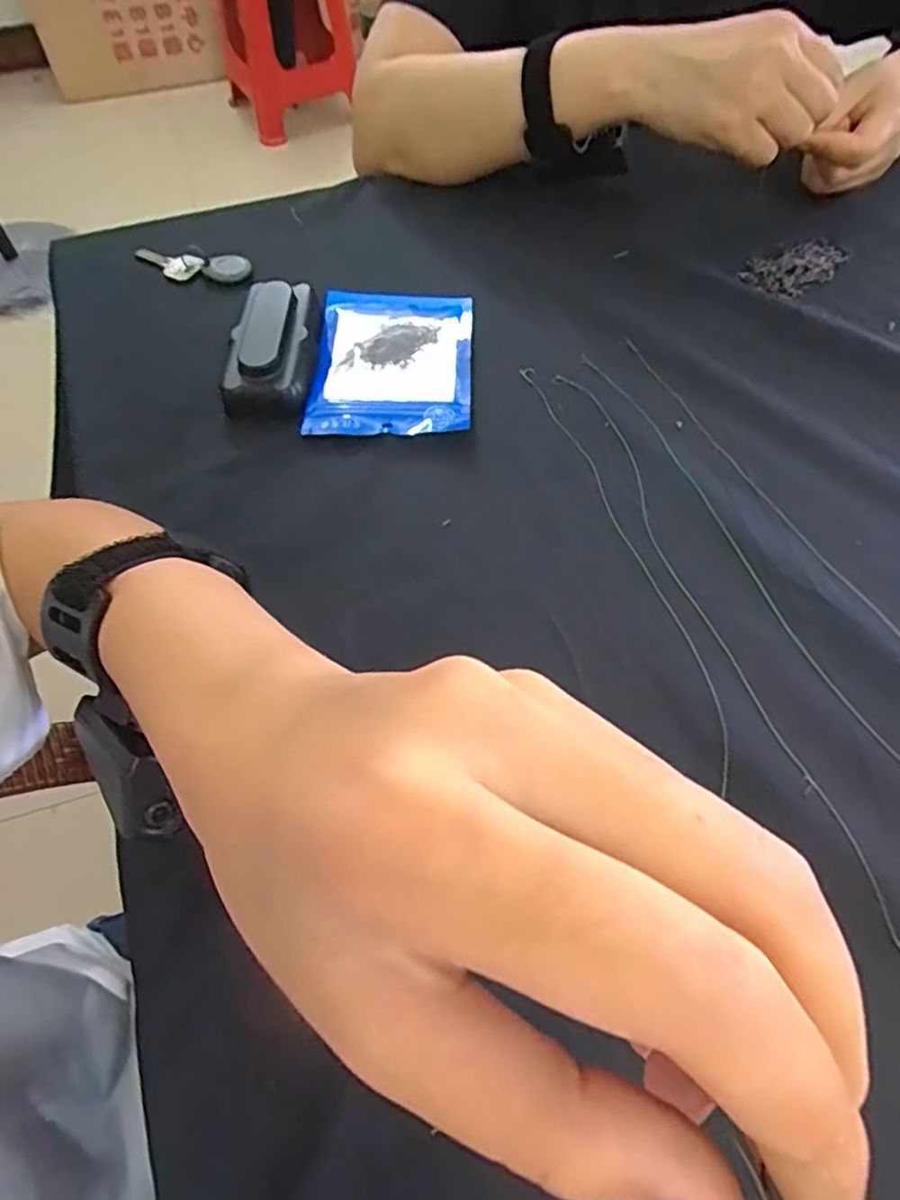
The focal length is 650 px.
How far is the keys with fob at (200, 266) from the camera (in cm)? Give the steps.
Endpoints: (138, 260), (252, 266)
True span ≈ 8.5 cm
Span in the image = sqrt((252 - 138)^2 + (266 - 260)^2) = 114 px
Distance = focal length * true span / span in the image = 650 * 8.5 / 114 = 48.5 cm
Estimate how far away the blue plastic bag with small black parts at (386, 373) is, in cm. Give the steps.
Endpoints: (308, 395), (472, 395)
True span ≈ 10.4 cm
Span in the image = 472 - 308 = 164 px
Distance = focal length * true span / span in the image = 650 * 10.4 / 164 = 41.2 cm
